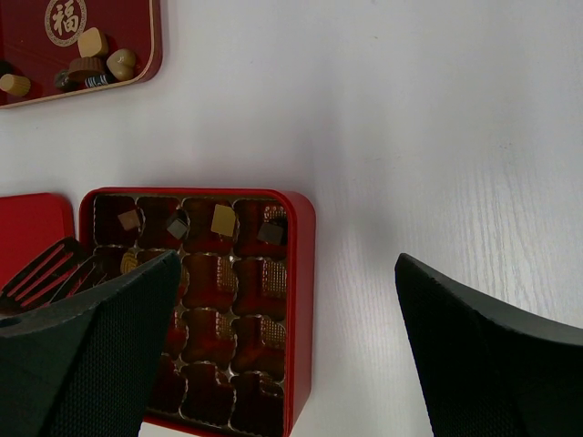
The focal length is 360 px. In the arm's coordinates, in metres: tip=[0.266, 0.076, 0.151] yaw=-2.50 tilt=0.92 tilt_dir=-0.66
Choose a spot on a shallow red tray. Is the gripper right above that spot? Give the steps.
Shallow red tray: at (33, 45)
Spot straight below the gripper: (347, 241)
Error right in the image ≈ -0.329 m
Error up in the image ≈ 0.197 m
Image right, in the arm's axes = (cos(yaw), sin(yaw)) = (cos(-2.50), sin(-2.50)) = (-0.801, -0.598)
Image up, in the arm's axes = (-sin(yaw), cos(yaw)) = (0.598, -0.801)
Move = error right × image right + error up × image up = -0.329 × (-0.801, -0.598) + 0.197 × (0.598, -0.801) = (0.381, 0.039) m
Goal = tip + move = (0.266, 0.076) + (0.381, 0.039) = (0.647, 0.115) m
Distance to move = √(0.381² + 0.039²) = 0.383 m
Lined up (within 0.02 m)? 0.383 ≥ 0.02, so no
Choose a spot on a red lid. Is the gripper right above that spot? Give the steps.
Red lid: at (35, 220)
Spot straight below the gripper: (347, 241)
Error right in the image ≈ -0.323 m
Error up in the image ≈ 0.013 m
Image right, in the arm's axes = (cos(yaw), sin(yaw)) = (cos(-2.50), sin(-2.50)) = (-0.801, -0.598)
Image up, in the arm's axes = (-sin(yaw), cos(yaw)) = (0.598, -0.801)
Move = error right × image right + error up × image up = -0.323 × (-0.801, -0.598) + 0.013 × (0.598, -0.801) = (0.266, 0.183) m
Goal = tip + move = (0.266, 0.076) + (0.266, 0.183) = (0.532, 0.259) m
Distance to move = √(0.266² + 0.183²) = 0.323 m
Lined up (within 0.02 m)? 0.323 ≥ 0.02, so no
